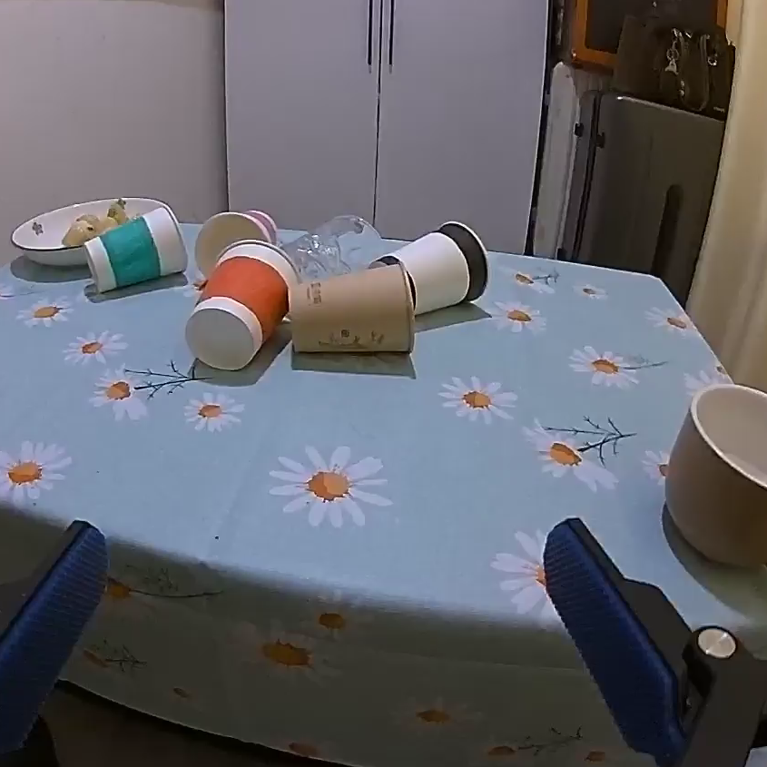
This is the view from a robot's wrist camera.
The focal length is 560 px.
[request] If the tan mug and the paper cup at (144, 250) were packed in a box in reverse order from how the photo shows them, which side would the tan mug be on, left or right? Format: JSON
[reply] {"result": "left"}
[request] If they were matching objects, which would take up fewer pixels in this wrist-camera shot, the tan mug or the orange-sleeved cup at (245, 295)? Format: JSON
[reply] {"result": "the orange-sleeved cup"}
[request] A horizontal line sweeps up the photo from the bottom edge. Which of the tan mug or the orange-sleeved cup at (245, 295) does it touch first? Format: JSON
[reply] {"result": "the tan mug"}
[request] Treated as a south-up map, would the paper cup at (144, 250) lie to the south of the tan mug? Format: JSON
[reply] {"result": "yes"}
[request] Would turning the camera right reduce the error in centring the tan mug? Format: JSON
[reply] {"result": "yes"}
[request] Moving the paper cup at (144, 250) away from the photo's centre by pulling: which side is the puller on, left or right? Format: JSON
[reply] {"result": "left"}
